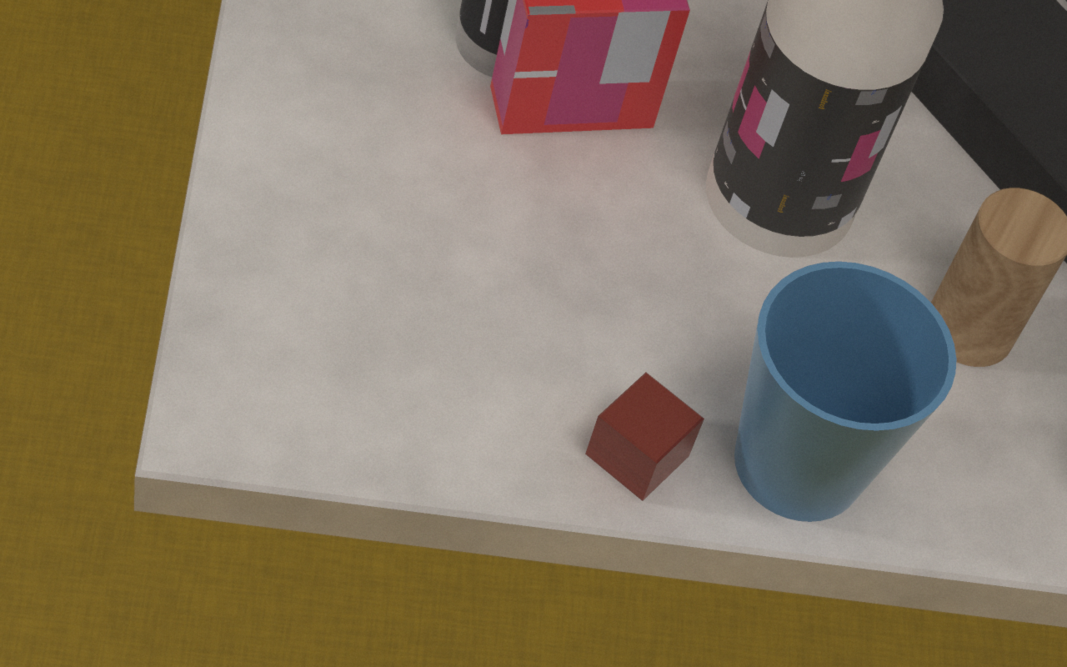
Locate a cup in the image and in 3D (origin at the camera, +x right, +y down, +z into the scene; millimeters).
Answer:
(844, 370), at (124, 15, 897)

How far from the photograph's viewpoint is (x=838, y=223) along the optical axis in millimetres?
958

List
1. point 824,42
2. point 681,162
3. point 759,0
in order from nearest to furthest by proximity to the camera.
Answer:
point 824,42 → point 681,162 → point 759,0

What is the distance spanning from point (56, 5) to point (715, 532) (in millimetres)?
1152

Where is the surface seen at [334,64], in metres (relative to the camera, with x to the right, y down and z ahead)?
(-0.088, -0.119, 0.991)

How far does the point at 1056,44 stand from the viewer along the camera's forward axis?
1.022m

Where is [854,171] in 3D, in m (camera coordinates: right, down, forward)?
(0.132, -0.067, 0.926)

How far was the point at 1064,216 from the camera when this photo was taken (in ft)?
2.978

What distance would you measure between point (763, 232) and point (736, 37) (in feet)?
0.404

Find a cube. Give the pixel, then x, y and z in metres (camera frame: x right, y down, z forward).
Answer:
[643, 436], at (0.043, 0.040, 0.868)

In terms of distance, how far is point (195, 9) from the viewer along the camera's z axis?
1.896 m

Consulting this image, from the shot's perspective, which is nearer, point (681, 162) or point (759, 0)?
point (681, 162)

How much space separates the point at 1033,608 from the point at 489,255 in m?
0.265

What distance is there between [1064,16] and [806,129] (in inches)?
7.80

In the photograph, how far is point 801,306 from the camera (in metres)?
0.869

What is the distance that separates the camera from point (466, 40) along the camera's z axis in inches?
39.20

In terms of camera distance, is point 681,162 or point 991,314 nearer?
point 991,314

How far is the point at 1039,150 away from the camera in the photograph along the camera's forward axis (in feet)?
3.224

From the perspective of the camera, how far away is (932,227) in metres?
0.992
